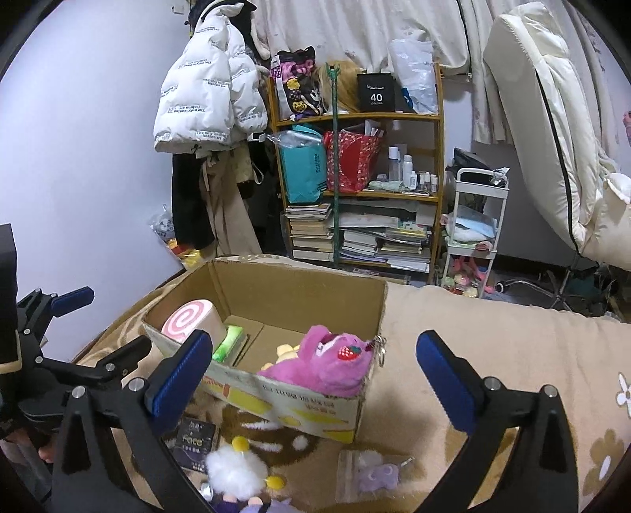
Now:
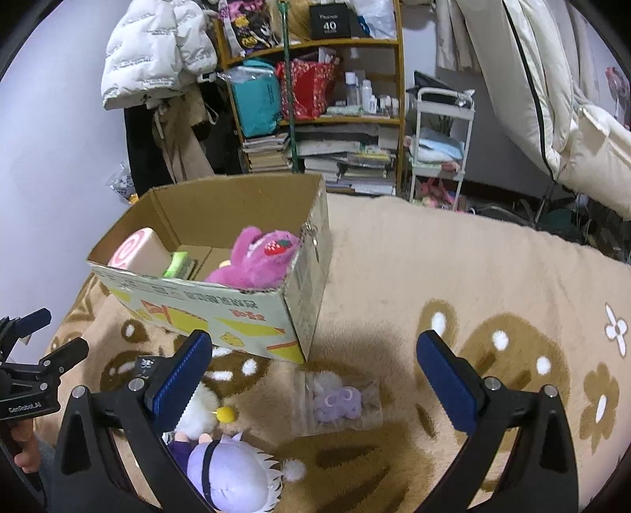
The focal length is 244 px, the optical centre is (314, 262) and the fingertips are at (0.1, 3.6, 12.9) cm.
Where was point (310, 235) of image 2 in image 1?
[380, 346]
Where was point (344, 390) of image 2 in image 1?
[385, 466]
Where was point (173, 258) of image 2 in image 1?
[228, 331]
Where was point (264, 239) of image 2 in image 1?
[334, 341]
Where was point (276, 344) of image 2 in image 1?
[333, 429]
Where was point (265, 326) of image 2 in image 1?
[331, 418]
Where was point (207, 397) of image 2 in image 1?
[259, 467]
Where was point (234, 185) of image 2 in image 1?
[299, 275]
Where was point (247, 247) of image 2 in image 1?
[317, 345]
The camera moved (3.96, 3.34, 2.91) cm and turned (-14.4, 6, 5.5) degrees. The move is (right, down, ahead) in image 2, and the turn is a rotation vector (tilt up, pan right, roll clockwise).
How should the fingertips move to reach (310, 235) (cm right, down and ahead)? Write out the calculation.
Same point in image 1: (380, 346)
Lens distortion: too large to triangulate
Depth by eye ~ 17.8 cm
Right of the camera = (x - centre x) * depth / focal length = (310 - 314) * 17.8 / 244 = -0.3 cm
Down from the camera = (y - centre y) * depth / focal length = (235 - 262) * 17.8 / 244 = -2.0 cm
Offset = (right, down, depth) - fingertips = (-0.3, -2.0, 17.8) - (0.1, 3.6, 12.9) = (-0.4, -5.6, 4.9) cm
Between the fingers? no
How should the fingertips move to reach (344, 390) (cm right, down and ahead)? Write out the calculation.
Same point in image 1: (385, 466)
Lens distortion: too large to triangulate
Depth by eye ~ 18.7 cm
Right of the camera ~ 2.6 cm
Down from the camera ~ 10.9 cm
Offset = (right, down, depth) - fingertips = (2.6, 10.9, 18.7) - (0.1, 3.6, 12.9) = (2.5, 7.3, 5.8) cm
Between the fingers? no
